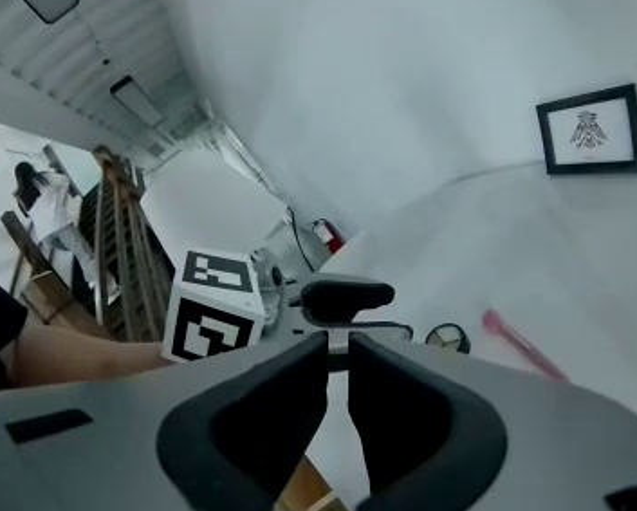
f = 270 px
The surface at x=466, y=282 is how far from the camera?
around 33.7 centimetres
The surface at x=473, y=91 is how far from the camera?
around 37.7 centimetres
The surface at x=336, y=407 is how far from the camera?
around 34.2 centimetres
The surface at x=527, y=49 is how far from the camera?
around 24.5 centimetres
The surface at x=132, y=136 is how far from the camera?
around 308.2 centimetres
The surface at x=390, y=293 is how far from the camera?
around 27.4 centimetres
